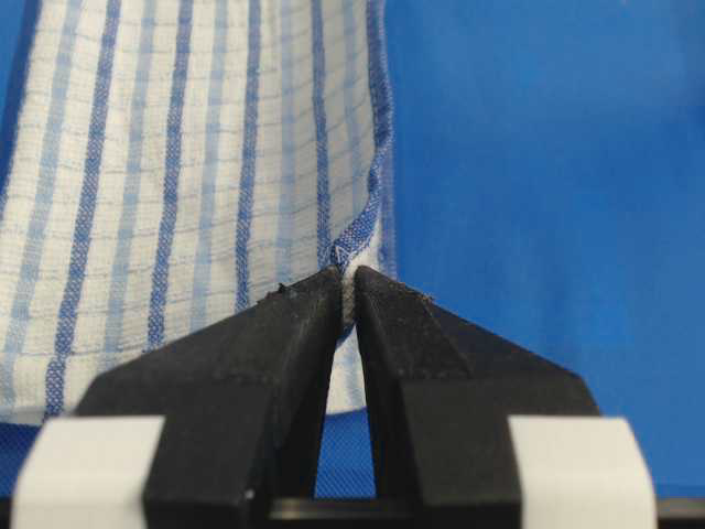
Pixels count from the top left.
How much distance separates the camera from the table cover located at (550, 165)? About 11.6 inches.
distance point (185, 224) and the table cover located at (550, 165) Estimated: 6.1 inches.
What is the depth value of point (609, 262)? About 11.2 inches.
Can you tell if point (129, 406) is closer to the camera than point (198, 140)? Yes.
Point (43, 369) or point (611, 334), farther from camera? Point (611, 334).
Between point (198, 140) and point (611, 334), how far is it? Roughly 6.8 inches in a straight line.
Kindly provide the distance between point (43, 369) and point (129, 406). Around 5.3 inches, point to point.
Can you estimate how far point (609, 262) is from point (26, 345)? Around 8.6 inches.
